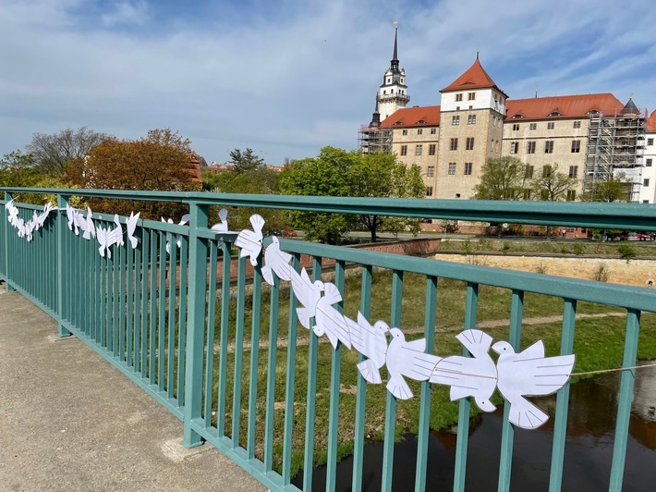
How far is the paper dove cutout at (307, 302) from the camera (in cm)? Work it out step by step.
Edge pixels: (293, 269), (305, 328)
Real span ≈ 25.0 cm
Span in pixels = √((305 − 293)² + (328 − 269)²) = 60 px
Focal length ≈ 510 px
Distance from the camera = focal length × real span / span in pixels = 510 × 25.0 / 60 = 212.5 cm
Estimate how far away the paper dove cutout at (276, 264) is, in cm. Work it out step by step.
Edge pixels: (277, 237), (270, 285)
Real span ≈ 21.1 cm
Span in pixels = √((277 − 270)² + (285 − 237)²) = 49 px
Distance from the camera = focal length × real span / span in pixels = 510 × 21.1 / 49 = 219.6 cm
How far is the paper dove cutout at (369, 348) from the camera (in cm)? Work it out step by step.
Edge pixels: (359, 311), (376, 384)
Real span ≈ 27.1 cm
Span in pixels = √((376 − 359)² + (384 − 311)²) = 75 px
Distance from the camera = focal length × real span / span in pixels = 510 × 27.1 / 75 = 184.3 cm
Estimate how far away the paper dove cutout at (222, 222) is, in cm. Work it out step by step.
Edge pixels: (225, 208), (215, 231)
Real span ≈ 13.3 cm
Span in pixels = √((225 − 215)² + (231 − 208)²) = 25 px
Distance from the camera = focal length × real span / span in pixels = 510 × 13.3 / 25 = 271.3 cm
